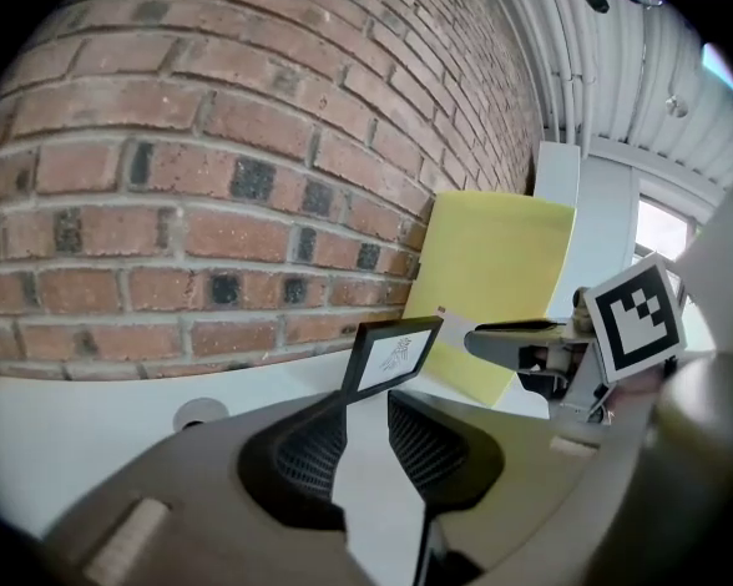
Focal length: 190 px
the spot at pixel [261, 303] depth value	210 mm
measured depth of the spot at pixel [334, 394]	91 mm
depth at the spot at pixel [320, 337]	288 mm
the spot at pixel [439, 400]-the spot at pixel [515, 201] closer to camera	the spot at pixel [439, 400]
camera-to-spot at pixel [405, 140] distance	255 mm
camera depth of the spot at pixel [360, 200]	249 mm
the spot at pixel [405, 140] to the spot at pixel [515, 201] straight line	193 mm
